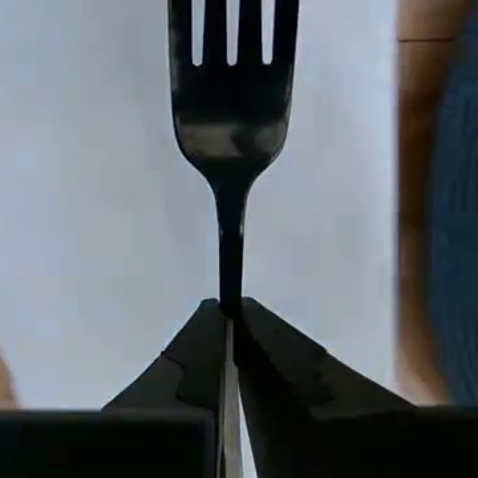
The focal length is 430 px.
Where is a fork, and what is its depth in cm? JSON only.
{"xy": [231, 98], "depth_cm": 8.8}
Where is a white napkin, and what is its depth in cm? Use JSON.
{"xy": [77, 197], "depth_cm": 13.2}
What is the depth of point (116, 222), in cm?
13.7
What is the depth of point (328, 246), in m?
0.150
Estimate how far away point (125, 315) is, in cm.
14.9
